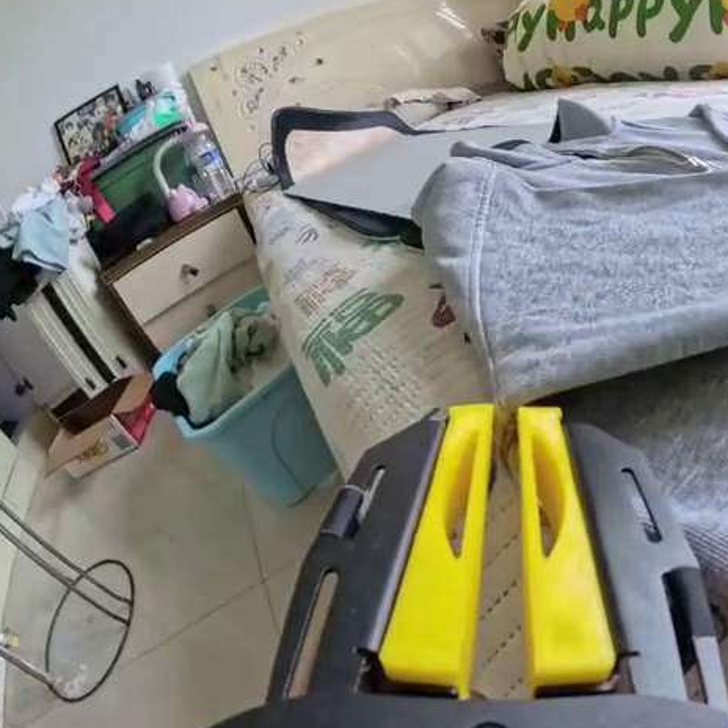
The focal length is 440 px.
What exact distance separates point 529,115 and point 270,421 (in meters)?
0.940

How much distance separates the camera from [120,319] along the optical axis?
152.5 cm

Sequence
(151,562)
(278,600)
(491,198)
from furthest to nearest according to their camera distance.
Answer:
1. (151,562)
2. (278,600)
3. (491,198)

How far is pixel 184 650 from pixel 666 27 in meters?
2.049

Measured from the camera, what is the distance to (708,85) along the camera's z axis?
80.0 centimetres

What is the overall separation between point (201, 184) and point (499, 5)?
5.398ft

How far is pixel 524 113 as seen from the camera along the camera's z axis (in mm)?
1008

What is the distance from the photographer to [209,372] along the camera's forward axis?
84.1 centimetres

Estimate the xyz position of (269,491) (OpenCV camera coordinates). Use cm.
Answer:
(-19.7, 24.7, 86.9)

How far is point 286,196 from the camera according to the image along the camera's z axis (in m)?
1.126

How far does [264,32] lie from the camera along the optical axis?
5.394 ft

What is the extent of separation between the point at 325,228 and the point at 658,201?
507 millimetres

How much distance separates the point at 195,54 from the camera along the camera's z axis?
5.306ft

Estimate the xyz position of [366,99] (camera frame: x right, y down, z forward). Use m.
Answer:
(-0.054, -1.157, 1.794)

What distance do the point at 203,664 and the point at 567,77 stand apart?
2.022 m

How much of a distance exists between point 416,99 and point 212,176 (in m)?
0.787

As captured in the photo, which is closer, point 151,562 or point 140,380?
point 151,562

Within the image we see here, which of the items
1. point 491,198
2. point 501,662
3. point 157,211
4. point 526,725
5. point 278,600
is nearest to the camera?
point 526,725

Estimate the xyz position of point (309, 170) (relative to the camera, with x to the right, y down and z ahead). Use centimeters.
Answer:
(-18.8, -58.3, 130.8)

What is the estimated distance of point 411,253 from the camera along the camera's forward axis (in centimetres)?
42.3

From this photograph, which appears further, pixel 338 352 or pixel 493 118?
pixel 493 118

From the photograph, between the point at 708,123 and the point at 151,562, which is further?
the point at 151,562

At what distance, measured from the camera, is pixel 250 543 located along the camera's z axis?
870 mm
